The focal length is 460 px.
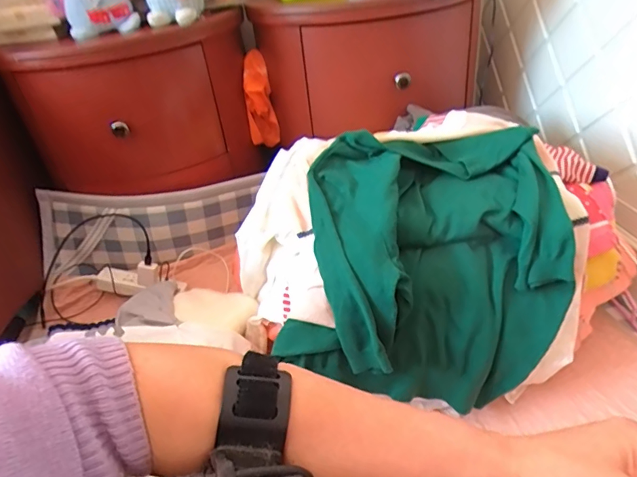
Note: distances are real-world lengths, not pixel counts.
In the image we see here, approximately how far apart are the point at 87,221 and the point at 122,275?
5.66 inches

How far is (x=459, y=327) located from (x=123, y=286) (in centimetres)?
74.3

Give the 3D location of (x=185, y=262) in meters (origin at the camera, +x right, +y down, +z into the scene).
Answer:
(-0.320, 0.057, 1.097)

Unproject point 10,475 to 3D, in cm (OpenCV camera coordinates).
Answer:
(-12.1, 9.3, 17.8)

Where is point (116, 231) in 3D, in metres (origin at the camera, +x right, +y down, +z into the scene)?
(-0.463, -0.017, 1.045)

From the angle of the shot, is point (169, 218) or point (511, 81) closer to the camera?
point (169, 218)

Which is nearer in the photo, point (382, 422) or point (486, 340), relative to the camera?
point (382, 422)

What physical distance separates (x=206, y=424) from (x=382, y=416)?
0.299ft

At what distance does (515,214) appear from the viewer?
62.9 cm

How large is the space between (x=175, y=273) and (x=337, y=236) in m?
0.61

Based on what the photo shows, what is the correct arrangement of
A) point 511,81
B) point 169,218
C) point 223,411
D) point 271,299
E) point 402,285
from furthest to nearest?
point 511,81 → point 169,218 → point 271,299 → point 402,285 → point 223,411

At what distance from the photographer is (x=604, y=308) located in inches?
34.68

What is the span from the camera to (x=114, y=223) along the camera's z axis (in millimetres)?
1028

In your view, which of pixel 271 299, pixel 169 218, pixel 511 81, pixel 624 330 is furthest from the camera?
pixel 511 81

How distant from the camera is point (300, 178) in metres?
0.70

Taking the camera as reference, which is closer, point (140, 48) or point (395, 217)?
point (395, 217)

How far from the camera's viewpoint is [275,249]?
709mm

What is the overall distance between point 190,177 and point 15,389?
0.89 m

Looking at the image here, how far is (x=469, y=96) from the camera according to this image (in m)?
1.11

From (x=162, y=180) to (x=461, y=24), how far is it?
0.74 metres

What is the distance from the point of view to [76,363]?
8.87 inches

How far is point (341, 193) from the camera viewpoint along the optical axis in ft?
2.16

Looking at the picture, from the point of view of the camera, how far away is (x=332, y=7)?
916 millimetres
